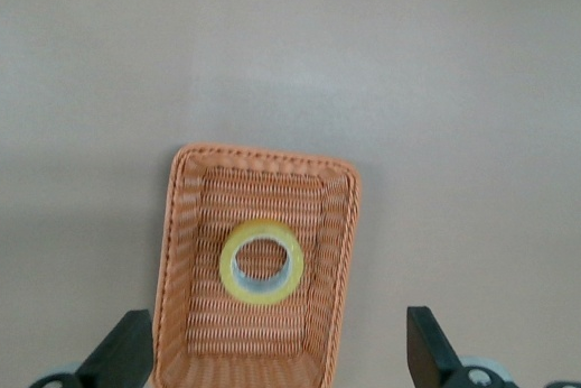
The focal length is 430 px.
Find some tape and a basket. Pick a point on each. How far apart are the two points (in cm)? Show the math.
Tape: pixel (269, 291), depth ≈ 58.6 cm
Basket: pixel (224, 351), depth ≈ 62.2 cm
Offset in the image plane ≈ 12.0 cm
Depth offset = 62.2 - 58.6 = 3.6 cm
Distance = sqrt(offset in the image plane^2 + depth offset^2) = sqrt(12.0^2 + 3.6^2) = 12.5 cm
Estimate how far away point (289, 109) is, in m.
0.600
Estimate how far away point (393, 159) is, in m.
0.627
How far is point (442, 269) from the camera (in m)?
0.651
